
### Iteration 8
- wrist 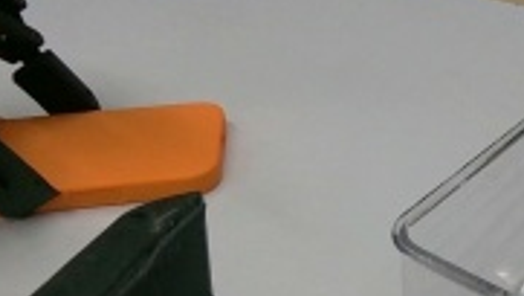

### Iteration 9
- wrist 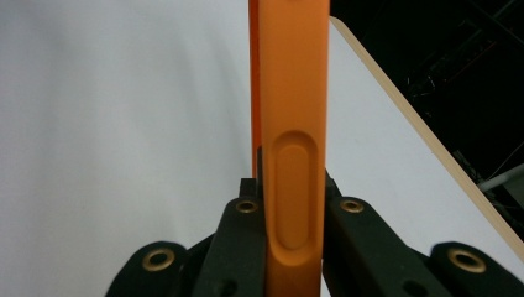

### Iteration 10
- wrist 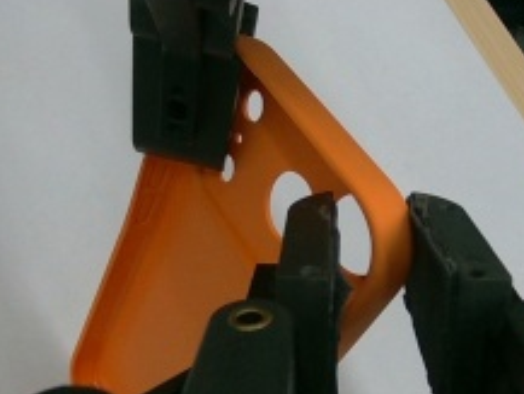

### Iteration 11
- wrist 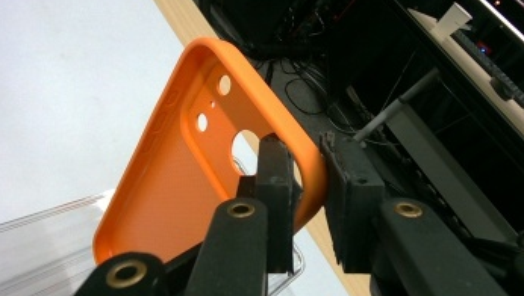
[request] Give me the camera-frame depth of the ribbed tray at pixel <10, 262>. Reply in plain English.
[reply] Close to 208 mm.
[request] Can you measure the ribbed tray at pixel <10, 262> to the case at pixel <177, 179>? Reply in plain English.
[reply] Around 143 mm.
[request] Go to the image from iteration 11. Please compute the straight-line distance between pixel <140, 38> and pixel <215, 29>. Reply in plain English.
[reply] ~1366 mm
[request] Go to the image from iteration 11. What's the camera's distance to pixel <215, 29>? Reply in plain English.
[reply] Approximately 1669 mm.
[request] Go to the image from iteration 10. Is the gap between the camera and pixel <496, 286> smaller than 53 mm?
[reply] no
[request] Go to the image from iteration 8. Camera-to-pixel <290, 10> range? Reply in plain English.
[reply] Roughly 501 mm.
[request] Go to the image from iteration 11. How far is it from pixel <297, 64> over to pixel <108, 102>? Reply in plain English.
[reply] approx 1784 mm
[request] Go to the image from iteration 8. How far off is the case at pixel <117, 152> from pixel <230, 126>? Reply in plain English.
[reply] I'd say 63 mm.
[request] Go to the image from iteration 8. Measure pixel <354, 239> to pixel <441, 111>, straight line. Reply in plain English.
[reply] Close to 119 mm.
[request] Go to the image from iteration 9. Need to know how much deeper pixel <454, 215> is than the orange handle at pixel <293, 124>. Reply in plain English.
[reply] 255 mm farther.
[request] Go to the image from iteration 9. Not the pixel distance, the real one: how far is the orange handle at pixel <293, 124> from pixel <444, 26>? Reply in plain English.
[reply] Straight line: 1619 mm.
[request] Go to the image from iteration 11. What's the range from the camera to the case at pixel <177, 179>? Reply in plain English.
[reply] 145 mm or so.
